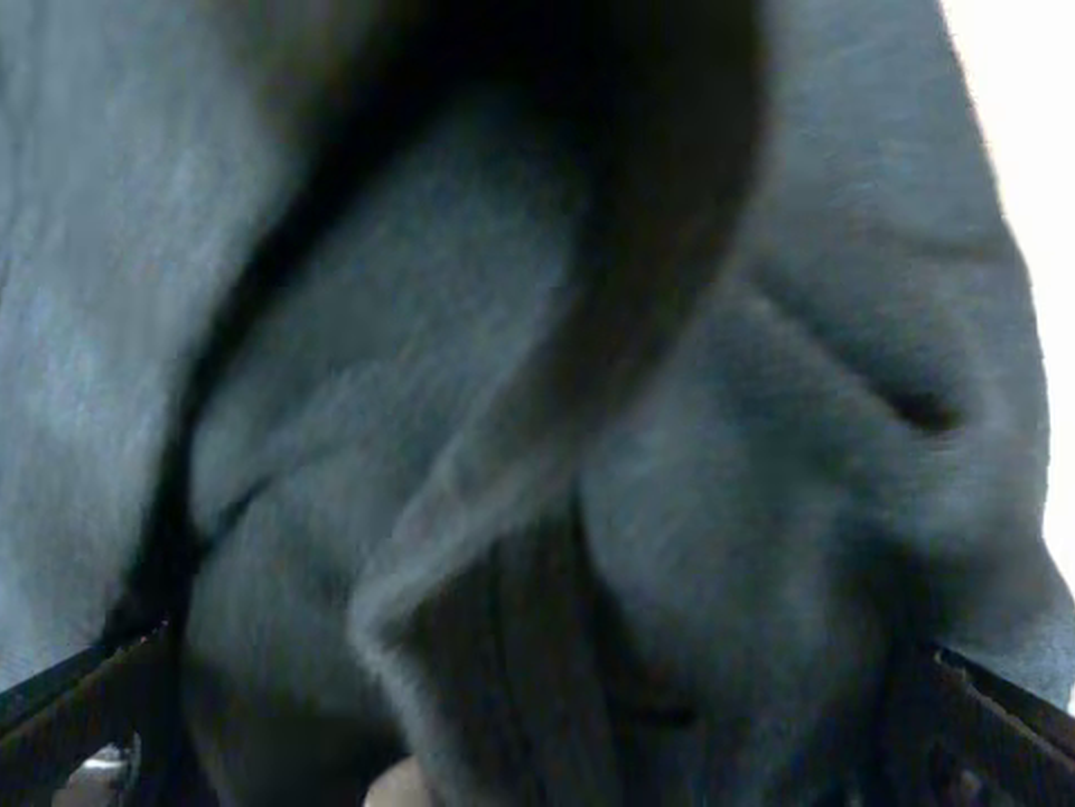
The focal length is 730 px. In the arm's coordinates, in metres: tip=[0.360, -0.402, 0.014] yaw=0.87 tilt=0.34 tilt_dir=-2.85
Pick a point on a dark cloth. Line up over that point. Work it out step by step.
Dark cloth: at (840, 418)
Spot straight below the gripper: (530, 662)
Error right in the picture ≈ 0.035 m
Error up in the picture ≈ 0.035 m
Picture right, in the arm's axes = (cos(yaw), sin(yaw)) = (cos(0.87), sin(0.87)) = (0.645, 0.764)
Picture up, in the arm's axes = (-sin(yaw), cos(yaw)) = (-0.764, 0.645)
Move = error right * picture right + error up * picture up = 0.035 * (0.645, 0.764) + 0.035 * (-0.764, 0.645) = (-0.004, 0.049) m
Goal = tip + move = (0.360, -0.402) + (-0.004, 0.049) = (0.356, -0.353) m
Distance to move = sqrt((-0.004)^2 + 0.049^2) = 0.049 m
Lined up before moving (within 0.02 m)? 0.049 >= 0.02, so no
